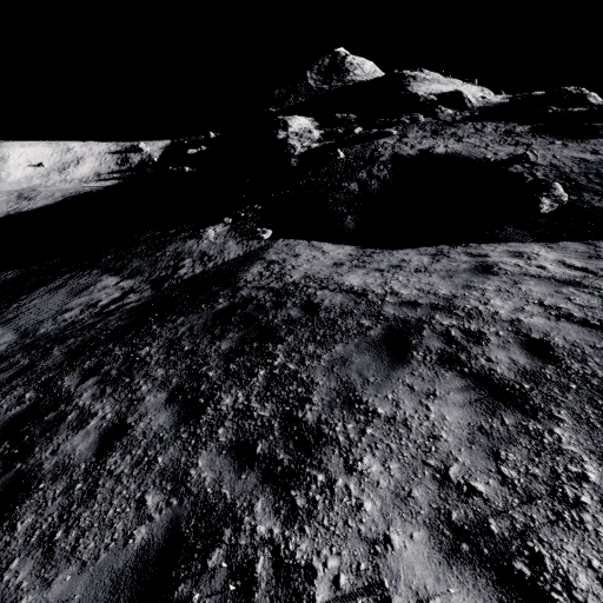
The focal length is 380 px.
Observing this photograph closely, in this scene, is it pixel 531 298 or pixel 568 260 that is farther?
pixel 568 260

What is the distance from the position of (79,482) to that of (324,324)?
166 inches

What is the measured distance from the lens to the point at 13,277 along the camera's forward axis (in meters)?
20.5

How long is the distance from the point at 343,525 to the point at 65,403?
5017 millimetres

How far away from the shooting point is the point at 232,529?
328 cm

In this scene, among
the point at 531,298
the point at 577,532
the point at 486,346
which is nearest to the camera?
the point at 577,532

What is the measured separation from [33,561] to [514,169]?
19224 mm

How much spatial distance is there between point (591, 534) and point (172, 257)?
15566 mm

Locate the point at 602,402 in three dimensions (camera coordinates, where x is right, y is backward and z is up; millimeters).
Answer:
(3383, -3983, -1135)

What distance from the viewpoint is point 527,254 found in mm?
9199

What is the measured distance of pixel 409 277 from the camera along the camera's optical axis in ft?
28.6

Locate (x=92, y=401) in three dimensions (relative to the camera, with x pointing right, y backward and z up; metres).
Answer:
(-3.23, -5.94, -1.56)

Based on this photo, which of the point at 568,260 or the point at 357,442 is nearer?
the point at 357,442

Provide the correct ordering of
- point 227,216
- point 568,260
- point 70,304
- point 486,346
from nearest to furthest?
1. point 486,346
2. point 568,260
3. point 70,304
4. point 227,216

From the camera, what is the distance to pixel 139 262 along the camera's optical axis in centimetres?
1613

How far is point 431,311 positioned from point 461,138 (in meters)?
21.2

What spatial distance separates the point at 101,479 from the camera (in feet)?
13.9

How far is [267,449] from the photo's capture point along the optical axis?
4.12 metres

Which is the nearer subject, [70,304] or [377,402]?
[377,402]

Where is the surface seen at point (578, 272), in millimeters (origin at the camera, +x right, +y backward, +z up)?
(5782, -7598, 587)

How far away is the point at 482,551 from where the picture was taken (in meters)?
2.79

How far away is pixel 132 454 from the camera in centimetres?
455

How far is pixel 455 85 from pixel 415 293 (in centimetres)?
3641
